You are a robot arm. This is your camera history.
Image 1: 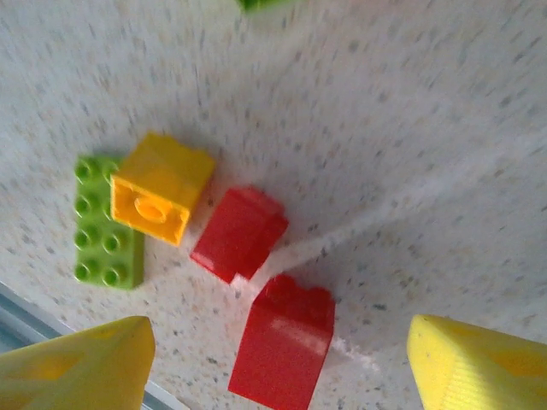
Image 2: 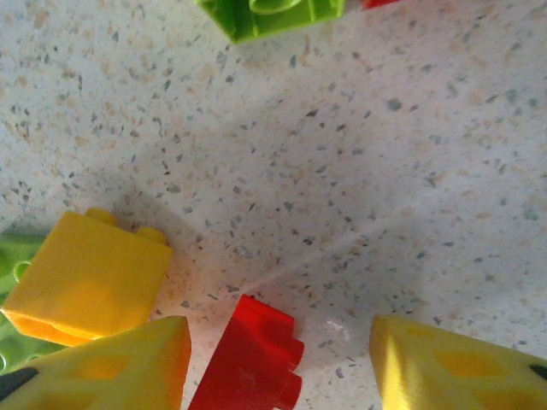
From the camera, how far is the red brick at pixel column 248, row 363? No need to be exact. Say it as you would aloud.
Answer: Eight centimetres
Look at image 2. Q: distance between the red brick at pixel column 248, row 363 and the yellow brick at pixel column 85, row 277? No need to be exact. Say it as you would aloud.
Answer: Five centimetres
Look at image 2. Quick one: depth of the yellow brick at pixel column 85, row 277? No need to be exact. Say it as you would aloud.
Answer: Nine centimetres
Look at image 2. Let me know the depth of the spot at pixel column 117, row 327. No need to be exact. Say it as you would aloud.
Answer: Eight centimetres
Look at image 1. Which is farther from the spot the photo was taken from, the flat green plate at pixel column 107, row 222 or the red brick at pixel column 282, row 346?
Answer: The flat green plate
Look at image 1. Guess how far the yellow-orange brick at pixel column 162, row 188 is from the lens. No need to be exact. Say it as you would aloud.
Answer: Thirteen centimetres
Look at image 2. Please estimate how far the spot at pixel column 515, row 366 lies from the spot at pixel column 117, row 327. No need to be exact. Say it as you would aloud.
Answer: Nine centimetres
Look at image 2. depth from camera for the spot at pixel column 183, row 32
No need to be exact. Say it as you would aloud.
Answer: Ten centimetres
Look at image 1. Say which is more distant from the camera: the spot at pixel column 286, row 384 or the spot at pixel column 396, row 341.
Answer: The spot at pixel column 396, row 341
